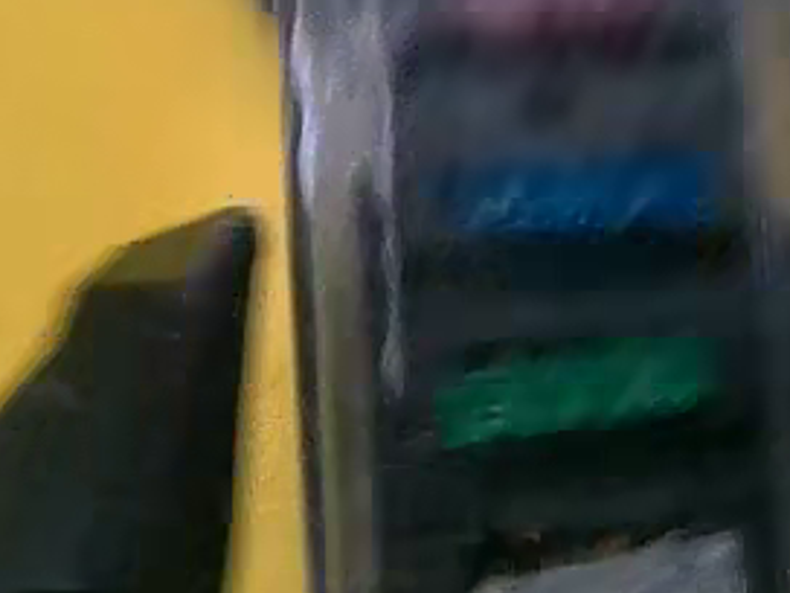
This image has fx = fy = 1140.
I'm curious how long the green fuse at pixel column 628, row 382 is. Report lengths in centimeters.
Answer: Along its longest axis, the green fuse at pixel column 628, row 382 measures 2.3 centimeters.
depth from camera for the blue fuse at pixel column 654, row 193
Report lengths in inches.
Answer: Relative to the camera, the blue fuse at pixel column 654, row 193 sits at a depth of 3.8 inches.
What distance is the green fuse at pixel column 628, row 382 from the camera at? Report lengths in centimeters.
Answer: The estimated depth of the green fuse at pixel column 628, row 382 from the camera is 9.4 centimeters.
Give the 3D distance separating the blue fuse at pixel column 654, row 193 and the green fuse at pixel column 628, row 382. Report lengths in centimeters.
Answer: The direct distance between the blue fuse at pixel column 654, row 193 and the green fuse at pixel column 628, row 382 works out to 1.6 centimeters.
